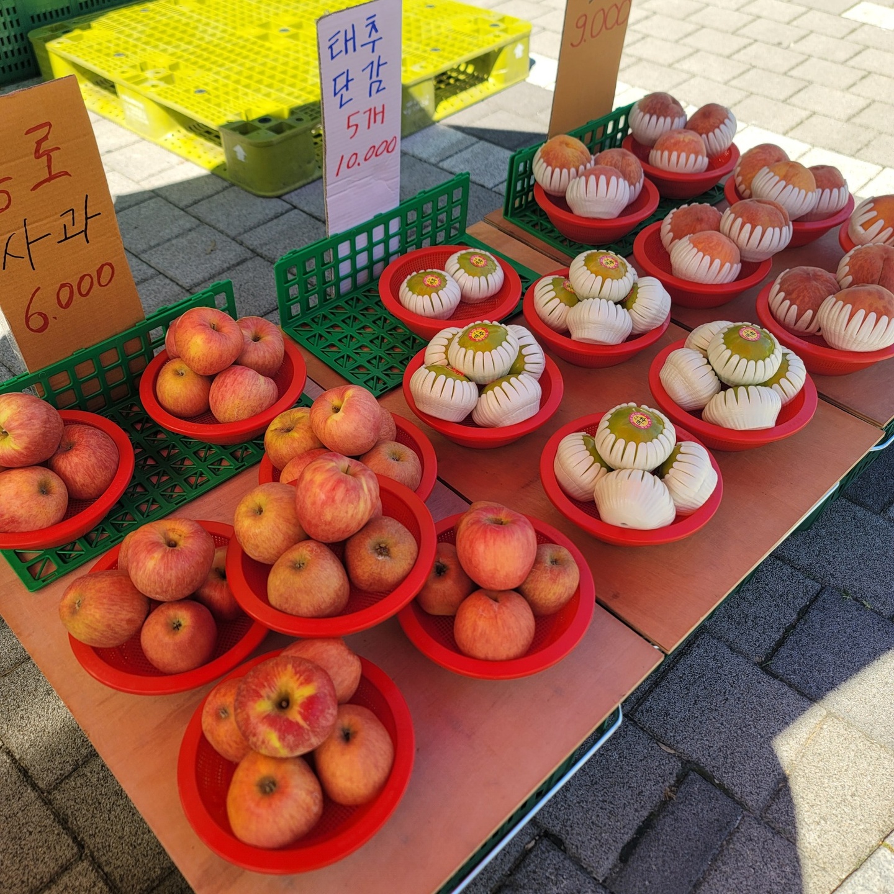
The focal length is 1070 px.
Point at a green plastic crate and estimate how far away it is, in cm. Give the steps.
Location: (351, 286)
Edges: (307, 347), (467, 175)
Apparent span = √((467 − 307)² + (347 − 175)²) = 235 px
Physical span ≈ 33.7 cm
Distance = focal length × physical span / apparent span = 1070 × 33.7 / 235 = 153.4 cm
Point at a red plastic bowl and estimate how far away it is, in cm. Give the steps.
Location: (334, 818)
Edges: (190, 823), (415, 750)
Apparent span = √((415 − 190)² + (823 − 750)²) = 237 px
Physical span ≈ 21.0 cm
Distance = focal length × physical span / apparent span = 1070 × 21.0 / 237 = 94.8 cm
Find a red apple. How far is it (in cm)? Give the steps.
Location: (355, 757)
Edges: (346, 806), (364, 707)
Apparent span = √((364 − 346)² + (806 − 707)²) = 101 px
Physical span ≈ 8.8 cm
Distance = focal length × physical span / apparent span = 1070 × 8.8 / 101 = 93.2 cm
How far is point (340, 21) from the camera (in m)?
1.303
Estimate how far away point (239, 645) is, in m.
1.060
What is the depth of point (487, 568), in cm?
106.3
